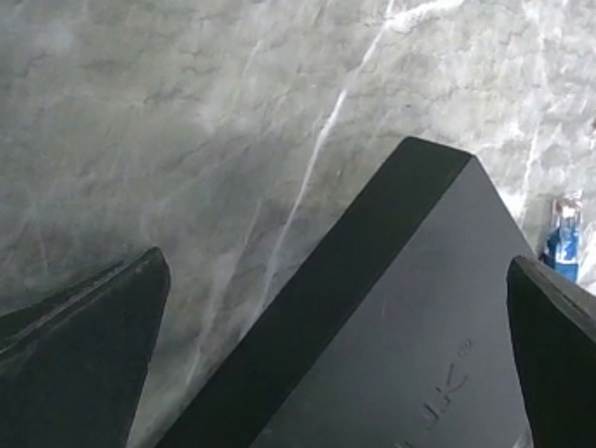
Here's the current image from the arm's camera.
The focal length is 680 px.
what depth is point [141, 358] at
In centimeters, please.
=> Depth: 14.5cm.
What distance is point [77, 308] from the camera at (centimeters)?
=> About 11.3cm.
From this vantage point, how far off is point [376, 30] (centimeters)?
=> 17.3cm.
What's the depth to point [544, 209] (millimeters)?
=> 237mm or so.
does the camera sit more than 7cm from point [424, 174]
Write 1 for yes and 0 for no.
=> 1
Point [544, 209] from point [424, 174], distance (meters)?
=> Around 0.084m, point to point.
